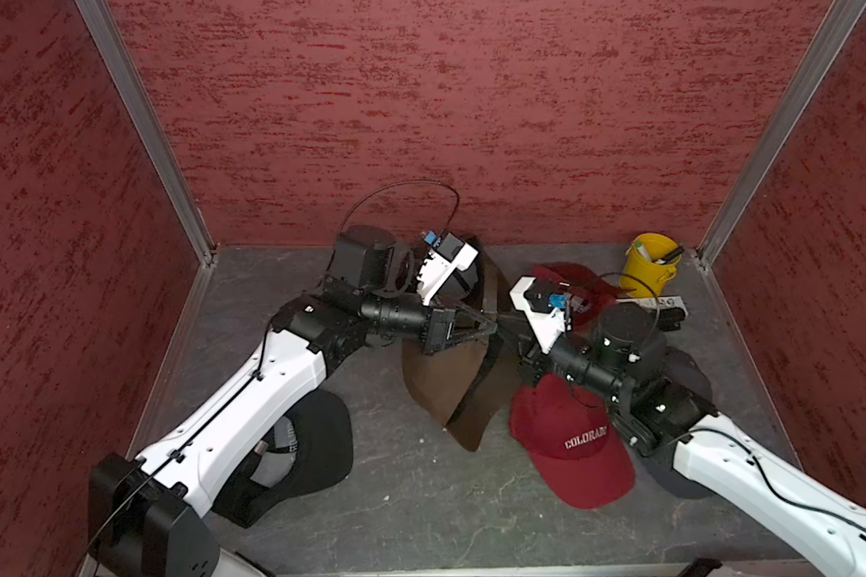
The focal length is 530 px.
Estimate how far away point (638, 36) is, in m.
0.881
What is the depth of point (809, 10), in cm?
85.8
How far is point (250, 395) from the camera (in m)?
0.486
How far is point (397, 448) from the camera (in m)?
0.925
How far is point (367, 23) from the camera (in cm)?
86.1
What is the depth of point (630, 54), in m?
0.907
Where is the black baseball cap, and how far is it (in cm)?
(308, 448), 90.1 cm
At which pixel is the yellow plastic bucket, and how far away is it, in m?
(651, 259), 1.108 m
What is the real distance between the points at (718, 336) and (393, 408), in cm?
69.4
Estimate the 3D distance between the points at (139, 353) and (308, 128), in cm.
54.5
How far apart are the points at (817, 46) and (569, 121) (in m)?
0.414
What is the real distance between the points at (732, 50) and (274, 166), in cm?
87.7
